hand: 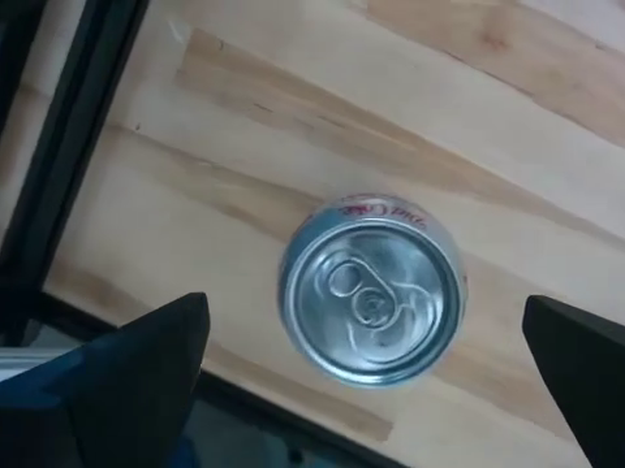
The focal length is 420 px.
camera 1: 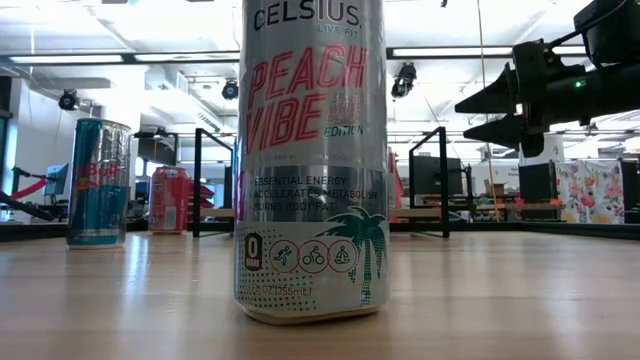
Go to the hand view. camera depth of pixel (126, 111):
0.258 meters
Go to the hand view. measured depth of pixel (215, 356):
0.279 meters
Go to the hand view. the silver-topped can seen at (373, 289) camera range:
0.127 meters
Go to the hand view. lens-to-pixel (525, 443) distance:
0.263 meters
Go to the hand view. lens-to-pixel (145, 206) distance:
0.267 meters
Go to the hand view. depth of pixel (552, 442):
0.260 meters
